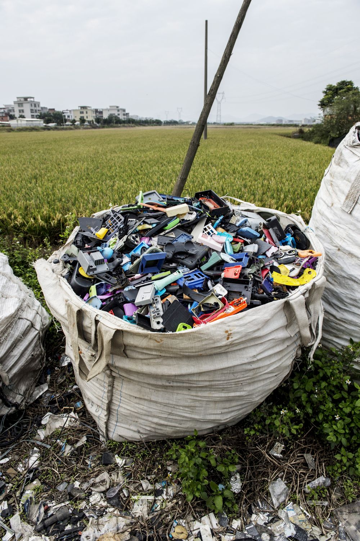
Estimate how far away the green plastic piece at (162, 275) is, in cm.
170.2
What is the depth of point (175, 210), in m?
2.104
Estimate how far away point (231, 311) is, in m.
1.450
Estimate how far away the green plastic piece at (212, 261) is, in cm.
175.5
